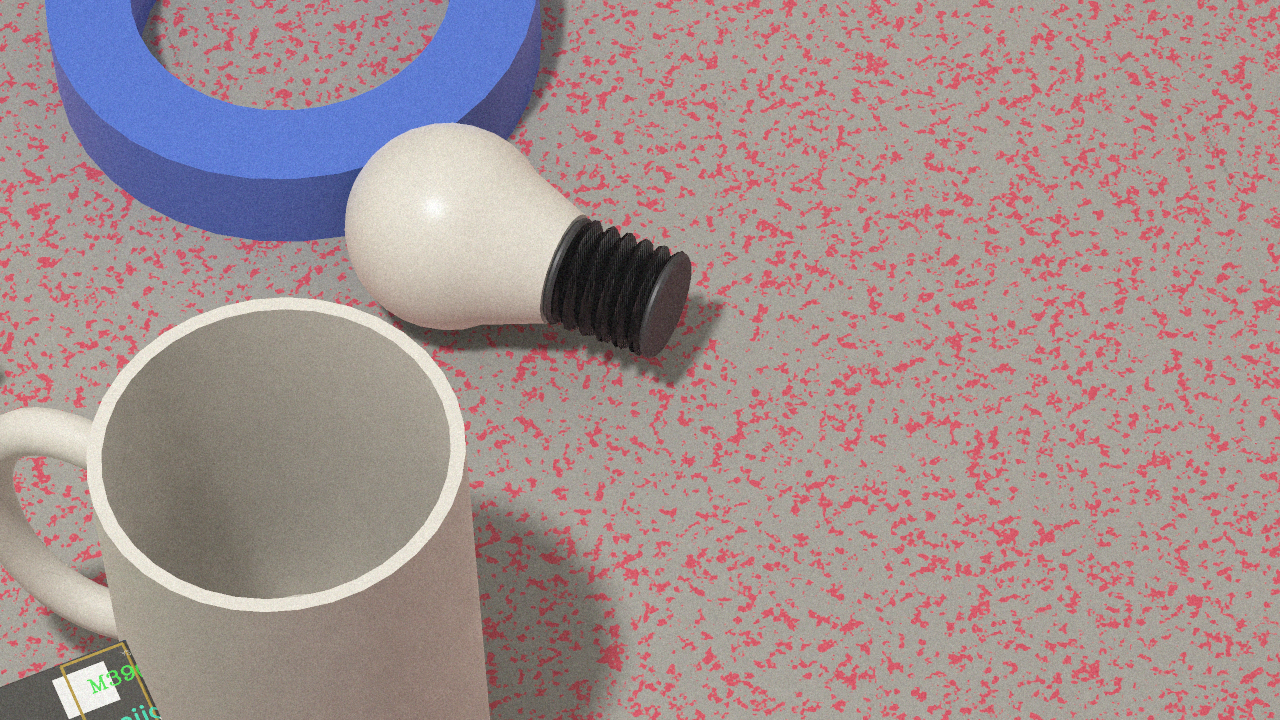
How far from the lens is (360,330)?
3.423 ft

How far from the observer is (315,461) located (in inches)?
42.86

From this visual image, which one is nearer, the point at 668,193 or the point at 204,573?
the point at 204,573

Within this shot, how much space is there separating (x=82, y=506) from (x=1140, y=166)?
259 millimetres

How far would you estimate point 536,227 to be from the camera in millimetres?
1145

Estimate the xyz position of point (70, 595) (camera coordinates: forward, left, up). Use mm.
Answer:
(1099, 122, -50)

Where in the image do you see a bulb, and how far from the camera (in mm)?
[501, 245], 1143 mm

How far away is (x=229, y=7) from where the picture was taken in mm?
1233

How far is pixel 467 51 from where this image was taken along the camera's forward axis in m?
1.193

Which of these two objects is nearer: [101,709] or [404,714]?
[101,709]

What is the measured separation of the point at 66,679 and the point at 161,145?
28.5 centimetres

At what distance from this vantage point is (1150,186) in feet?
3.924

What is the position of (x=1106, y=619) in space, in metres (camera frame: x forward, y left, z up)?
(1.128, -0.103, -0.057)

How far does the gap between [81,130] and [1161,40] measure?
0.842 feet

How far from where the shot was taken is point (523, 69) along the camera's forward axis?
3.942ft

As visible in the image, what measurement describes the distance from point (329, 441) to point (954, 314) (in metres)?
0.169

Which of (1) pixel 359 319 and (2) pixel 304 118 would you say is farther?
(2) pixel 304 118

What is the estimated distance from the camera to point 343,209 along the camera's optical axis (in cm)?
118.4
